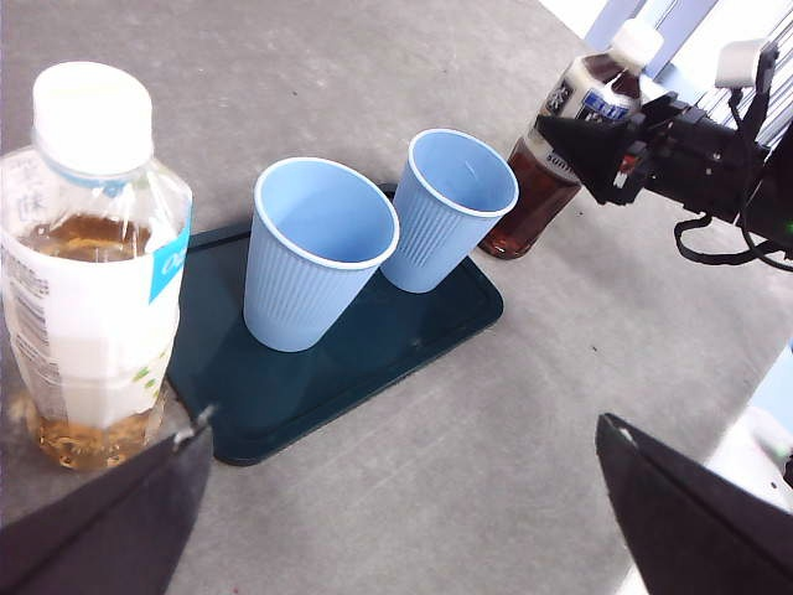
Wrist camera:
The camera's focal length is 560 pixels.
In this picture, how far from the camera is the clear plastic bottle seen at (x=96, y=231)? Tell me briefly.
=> About 17.9 centimetres from the camera.
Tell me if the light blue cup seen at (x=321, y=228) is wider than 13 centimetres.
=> no
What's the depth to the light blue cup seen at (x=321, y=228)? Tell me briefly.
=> Somewhere near 37.0 centimetres.
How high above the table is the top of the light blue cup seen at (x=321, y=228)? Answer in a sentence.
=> It reaches 11.4 centimetres.
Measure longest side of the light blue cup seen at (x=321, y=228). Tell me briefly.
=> Approximately 11.9 centimetres.
